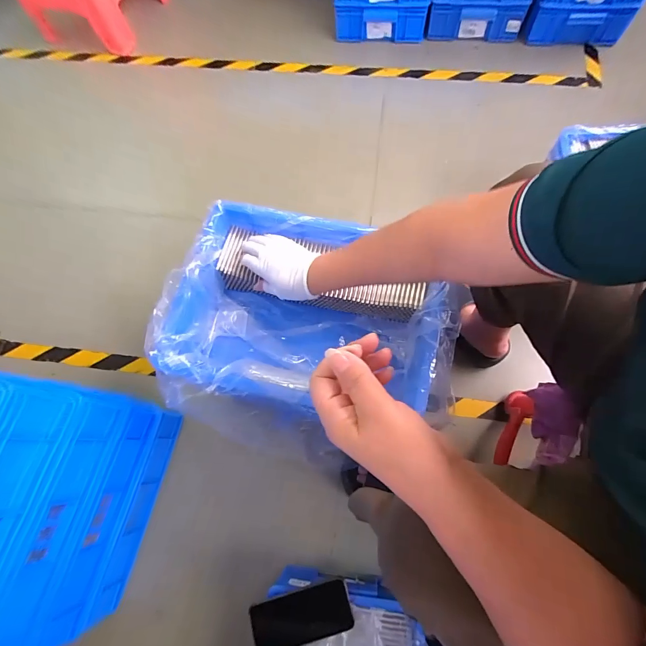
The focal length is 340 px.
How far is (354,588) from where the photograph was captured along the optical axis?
1.778ft

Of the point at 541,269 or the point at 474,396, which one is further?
the point at 474,396

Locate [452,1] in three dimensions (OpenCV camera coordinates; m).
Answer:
(0.386, -0.945, 1.026)

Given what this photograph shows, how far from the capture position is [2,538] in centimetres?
43.8

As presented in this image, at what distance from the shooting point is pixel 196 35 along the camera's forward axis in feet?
4.572

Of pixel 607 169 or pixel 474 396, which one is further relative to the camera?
pixel 474 396

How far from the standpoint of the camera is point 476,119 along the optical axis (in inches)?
44.37

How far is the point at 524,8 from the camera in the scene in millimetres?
1020

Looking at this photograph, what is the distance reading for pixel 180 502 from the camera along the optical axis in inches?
33.92

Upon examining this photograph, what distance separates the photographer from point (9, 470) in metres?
0.432

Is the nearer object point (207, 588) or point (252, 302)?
point (252, 302)

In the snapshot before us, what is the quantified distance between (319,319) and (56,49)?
4.541 ft

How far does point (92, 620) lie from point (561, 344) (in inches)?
34.66

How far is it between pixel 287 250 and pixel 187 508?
28.36 inches

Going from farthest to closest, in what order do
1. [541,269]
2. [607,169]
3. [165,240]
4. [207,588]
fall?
[165,240] > [207,588] > [541,269] > [607,169]

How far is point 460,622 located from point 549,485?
17.5 centimetres

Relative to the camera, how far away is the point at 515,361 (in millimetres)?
706

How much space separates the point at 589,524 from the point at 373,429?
0.260 m

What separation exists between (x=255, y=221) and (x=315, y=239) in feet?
0.349

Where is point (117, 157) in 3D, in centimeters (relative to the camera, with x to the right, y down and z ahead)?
(-52.0, -41.9, 91.8)

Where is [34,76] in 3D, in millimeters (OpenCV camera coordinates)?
(-877, -749, 1130)

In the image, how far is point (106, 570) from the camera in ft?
2.012

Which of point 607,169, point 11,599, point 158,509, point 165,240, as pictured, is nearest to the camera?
point 607,169
